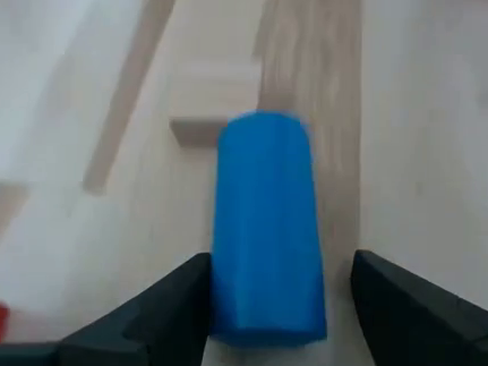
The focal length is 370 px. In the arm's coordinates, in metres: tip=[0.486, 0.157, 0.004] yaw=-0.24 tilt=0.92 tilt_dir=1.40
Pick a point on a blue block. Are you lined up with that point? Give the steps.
Blue block: pixel (268, 215)
Spot straight below the gripper: (289, 270)
Gap right in the image ≈ -0.005 m
Gap up in the image ≈ 0.007 m
Image right, in the arm's axes = (cos(yaw), sin(yaw)) = (cos(-0.24), sin(-0.24)) = (0.971, -0.238)
Image up, in the arm's axes = (-sin(yaw), cos(yaw)) = (0.238, 0.971)
Move = gap right · image right + gap up · image up = -0.005 · (0.971, -0.238) + 0.007 · (0.238, 0.971) = (-0.003, 0.008) m
Goal = tip + move = (0.486, 0.157) + (-0.003, 0.008) = (0.483, 0.165) m
Distance to move = √((-0.003)² + 0.008²) = 0.009 m
Lined up (within 0.02 m)? 0.009 < 0.02, so yes
